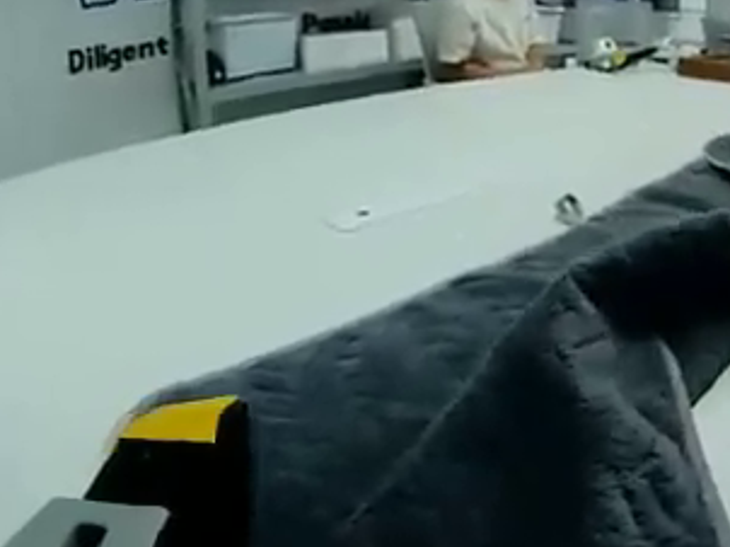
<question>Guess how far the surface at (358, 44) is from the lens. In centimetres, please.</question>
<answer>237.0</answer>
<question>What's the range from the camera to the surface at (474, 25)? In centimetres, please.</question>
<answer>165.3</answer>
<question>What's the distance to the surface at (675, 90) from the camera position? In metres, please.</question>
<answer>0.921</answer>
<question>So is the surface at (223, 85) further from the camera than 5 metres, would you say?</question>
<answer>no</answer>
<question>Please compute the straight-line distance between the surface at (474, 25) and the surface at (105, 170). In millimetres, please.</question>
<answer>1426</answer>
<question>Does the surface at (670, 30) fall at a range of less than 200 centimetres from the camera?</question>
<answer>no</answer>
